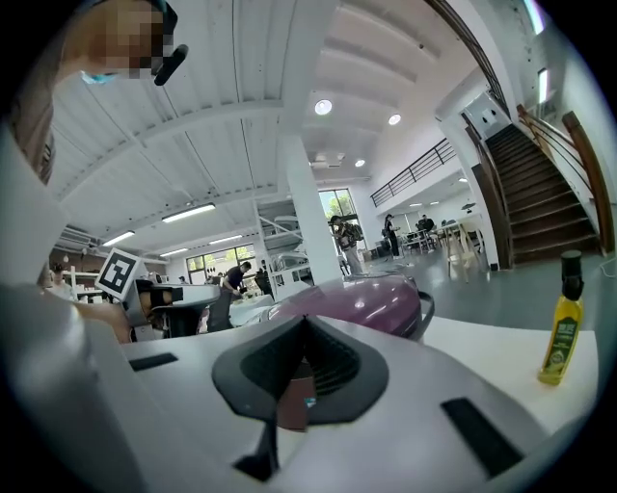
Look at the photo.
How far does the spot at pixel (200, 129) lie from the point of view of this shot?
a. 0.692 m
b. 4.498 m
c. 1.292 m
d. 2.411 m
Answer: c
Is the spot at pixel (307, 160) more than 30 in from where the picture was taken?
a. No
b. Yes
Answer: b
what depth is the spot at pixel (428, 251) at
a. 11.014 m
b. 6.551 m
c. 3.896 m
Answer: c
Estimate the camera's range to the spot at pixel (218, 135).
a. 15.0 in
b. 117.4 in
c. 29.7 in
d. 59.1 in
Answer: d
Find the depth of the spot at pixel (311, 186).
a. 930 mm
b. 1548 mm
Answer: b
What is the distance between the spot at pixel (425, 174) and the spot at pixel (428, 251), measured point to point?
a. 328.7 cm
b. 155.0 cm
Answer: a
